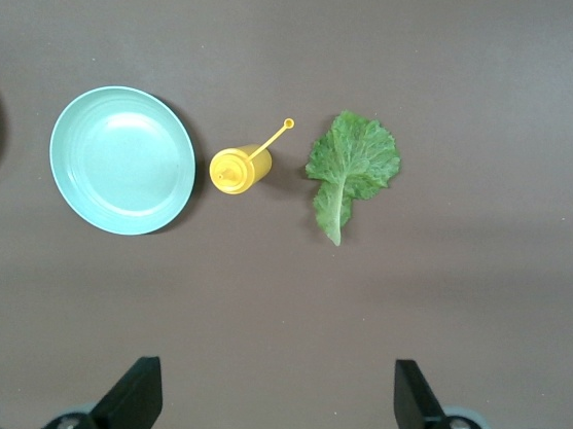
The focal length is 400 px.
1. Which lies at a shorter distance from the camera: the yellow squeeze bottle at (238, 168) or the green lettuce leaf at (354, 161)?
The closer one is the yellow squeeze bottle.
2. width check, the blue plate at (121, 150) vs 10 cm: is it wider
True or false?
True
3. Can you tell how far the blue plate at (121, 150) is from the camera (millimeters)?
Close to 547 mm.
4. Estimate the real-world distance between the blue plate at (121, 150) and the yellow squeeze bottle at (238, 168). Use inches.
Around 9.6 in, point to point.
